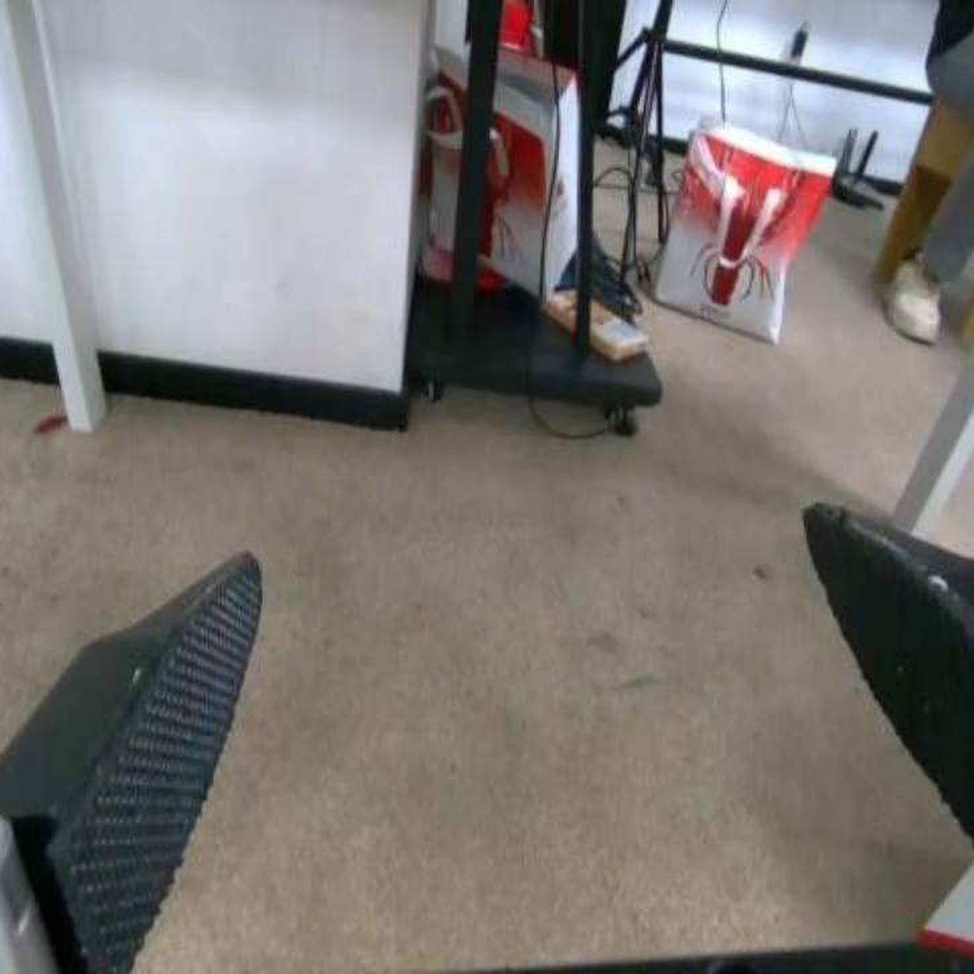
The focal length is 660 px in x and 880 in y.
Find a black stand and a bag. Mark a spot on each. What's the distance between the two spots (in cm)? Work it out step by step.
Black stand: pixel (471, 340), depth ≈ 105.9 cm
Bag: pixel (751, 198), depth ≈ 136.4 cm
Offset across the image ≈ 64.7 cm
Depth offset = 136.4 - 105.9 = 30.5 cm
Straight-line distance = √(offset across the image² + depth offset²) = √(64.7² + 30.5²) = 71.5 cm
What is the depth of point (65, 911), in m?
0.073
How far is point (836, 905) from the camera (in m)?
0.581
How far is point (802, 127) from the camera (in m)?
2.719
